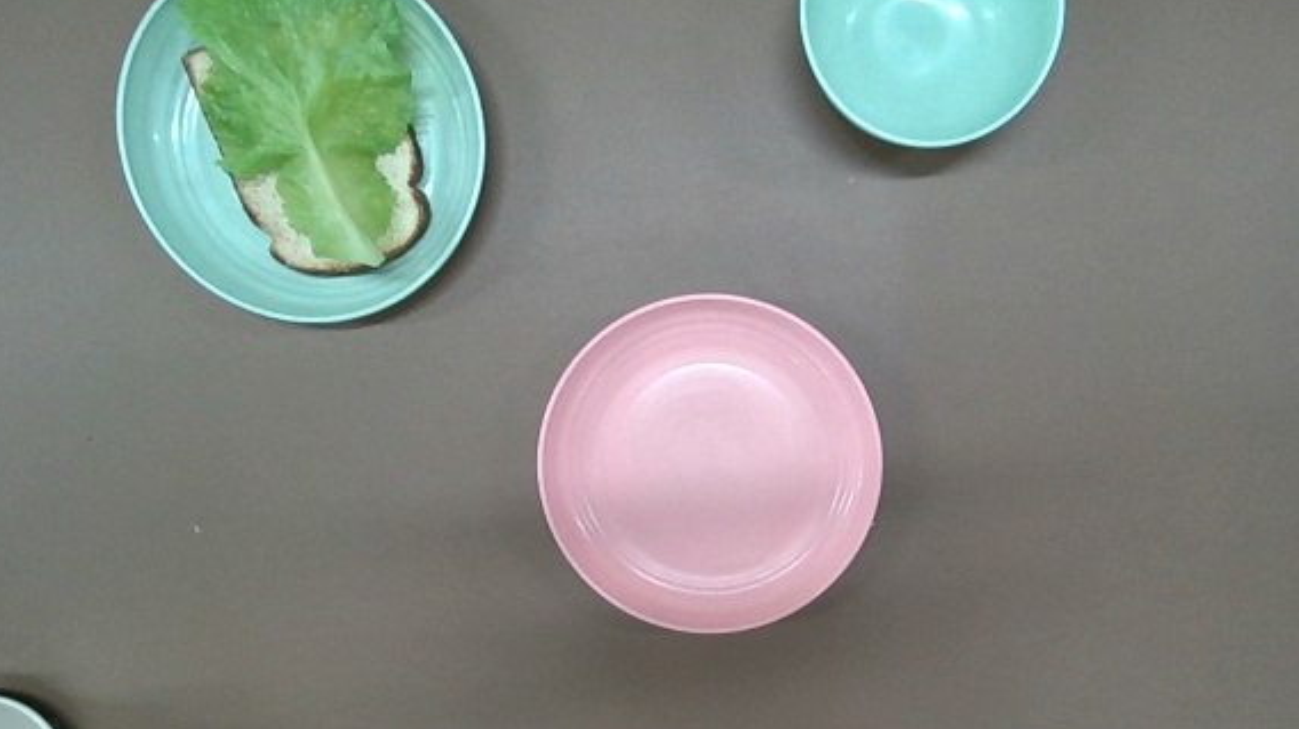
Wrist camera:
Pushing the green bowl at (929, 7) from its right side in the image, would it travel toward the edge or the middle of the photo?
the middle
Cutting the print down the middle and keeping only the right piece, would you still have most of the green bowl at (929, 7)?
yes
